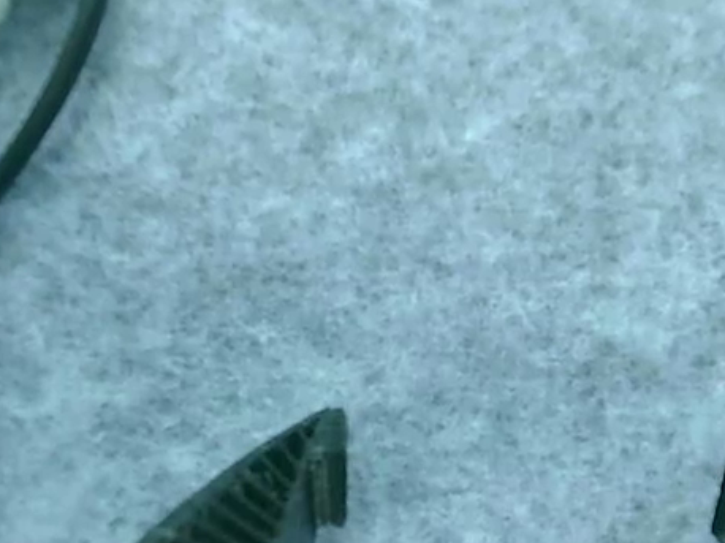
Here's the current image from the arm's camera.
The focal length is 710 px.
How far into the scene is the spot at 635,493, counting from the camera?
0.122 m.
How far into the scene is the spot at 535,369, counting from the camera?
0.122 m.
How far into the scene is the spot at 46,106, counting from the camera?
0.114 m.
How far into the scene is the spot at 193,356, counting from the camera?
0.119 m.
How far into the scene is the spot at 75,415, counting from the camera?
0.118 m.
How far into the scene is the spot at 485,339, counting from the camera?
0.122 m.
